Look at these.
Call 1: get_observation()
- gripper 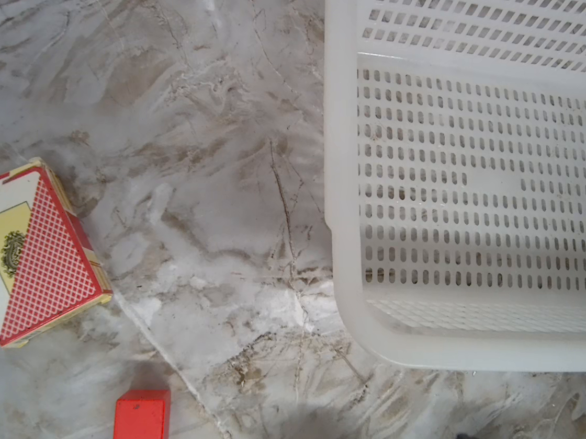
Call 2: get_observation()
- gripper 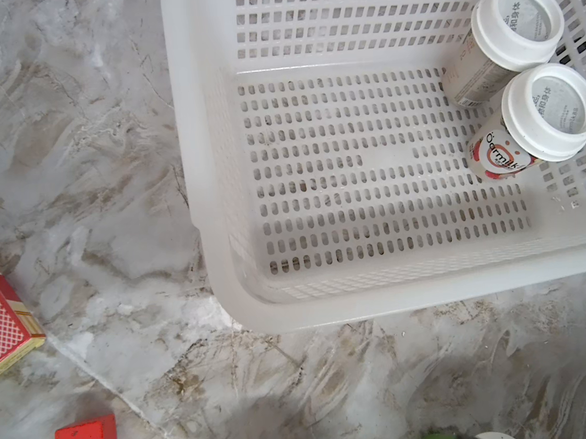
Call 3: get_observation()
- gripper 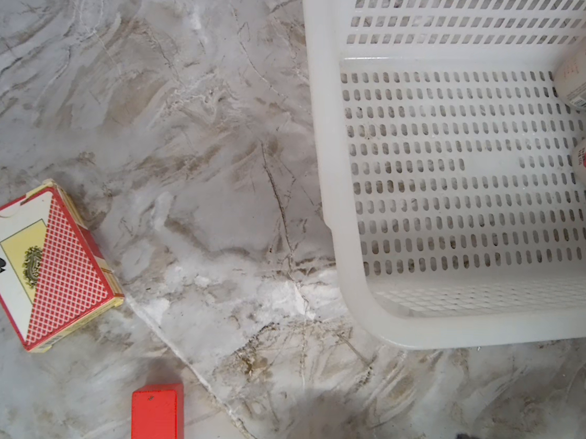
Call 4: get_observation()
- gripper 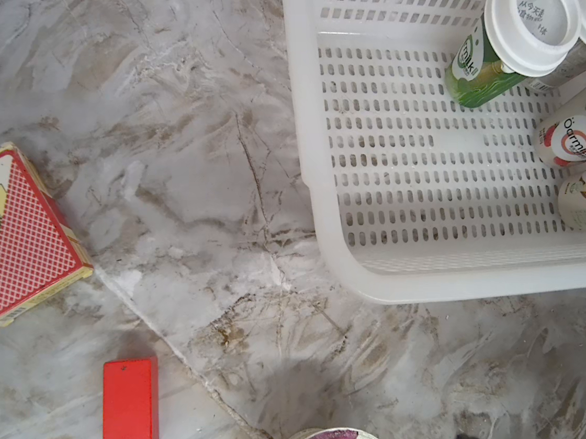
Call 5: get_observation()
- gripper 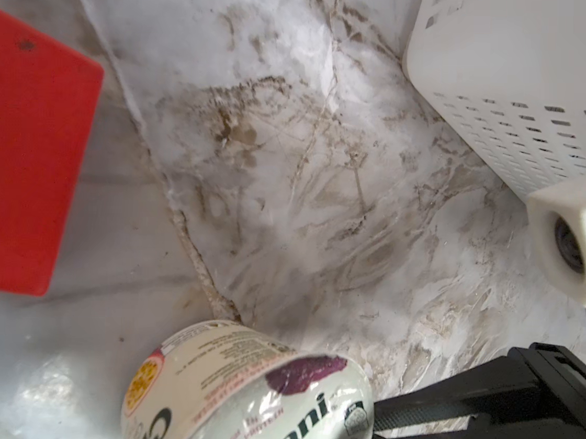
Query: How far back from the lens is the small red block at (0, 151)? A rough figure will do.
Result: 8 centimeters.
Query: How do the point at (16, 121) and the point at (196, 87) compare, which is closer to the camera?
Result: The point at (16, 121).
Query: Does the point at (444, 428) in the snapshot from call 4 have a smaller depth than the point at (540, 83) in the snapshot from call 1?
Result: Yep.
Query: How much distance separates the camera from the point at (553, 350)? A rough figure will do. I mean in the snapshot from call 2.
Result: 31 centimeters.
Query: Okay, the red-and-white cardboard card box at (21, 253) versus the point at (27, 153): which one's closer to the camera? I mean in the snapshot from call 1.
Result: The red-and-white cardboard card box at (21, 253).
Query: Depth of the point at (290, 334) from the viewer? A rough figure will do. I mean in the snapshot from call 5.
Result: 17 centimeters.
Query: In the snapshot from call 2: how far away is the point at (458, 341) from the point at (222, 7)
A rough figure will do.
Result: 31 centimeters.
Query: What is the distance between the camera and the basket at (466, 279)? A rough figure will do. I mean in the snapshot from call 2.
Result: 20 centimeters.
